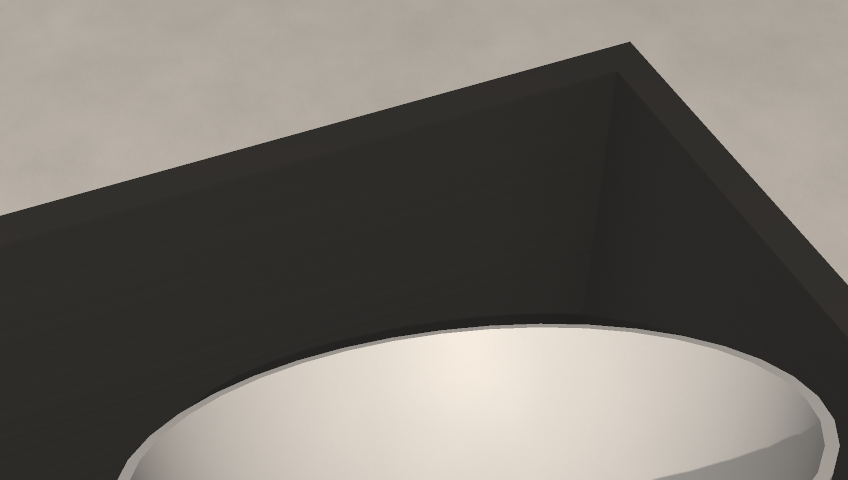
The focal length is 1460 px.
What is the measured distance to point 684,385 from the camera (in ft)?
1.227

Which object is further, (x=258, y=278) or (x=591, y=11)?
(x=591, y=11)

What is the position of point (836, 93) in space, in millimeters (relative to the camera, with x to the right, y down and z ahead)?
(197, -70, 695)

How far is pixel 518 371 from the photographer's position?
39.9 centimetres

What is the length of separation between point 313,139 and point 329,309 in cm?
6.5

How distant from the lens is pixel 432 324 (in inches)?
18.75

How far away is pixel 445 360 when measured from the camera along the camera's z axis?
0.401m

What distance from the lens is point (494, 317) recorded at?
488 mm

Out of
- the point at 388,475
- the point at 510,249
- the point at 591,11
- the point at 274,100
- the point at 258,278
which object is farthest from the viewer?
the point at 591,11

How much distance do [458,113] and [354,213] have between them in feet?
0.139

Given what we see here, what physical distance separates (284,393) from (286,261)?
54 millimetres

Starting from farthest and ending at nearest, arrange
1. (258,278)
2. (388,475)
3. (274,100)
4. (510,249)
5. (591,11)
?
(591,11), (274,100), (510,249), (258,278), (388,475)

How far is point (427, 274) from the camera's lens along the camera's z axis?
1.503 feet

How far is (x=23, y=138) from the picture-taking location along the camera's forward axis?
2.172 ft

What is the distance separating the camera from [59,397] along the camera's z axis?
42.4 cm

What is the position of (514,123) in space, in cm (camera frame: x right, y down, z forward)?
(2.7, -3.4, 42.9)

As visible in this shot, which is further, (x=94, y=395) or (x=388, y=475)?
(x=94, y=395)

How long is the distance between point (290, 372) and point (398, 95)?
1.048ft

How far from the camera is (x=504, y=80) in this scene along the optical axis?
0.428 meters

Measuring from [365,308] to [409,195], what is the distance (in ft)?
0.150

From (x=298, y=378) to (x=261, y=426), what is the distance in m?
0.017

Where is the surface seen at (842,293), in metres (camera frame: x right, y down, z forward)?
(0.106, 0.014, 0.370)

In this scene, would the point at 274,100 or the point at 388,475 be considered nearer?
the point at 388,475
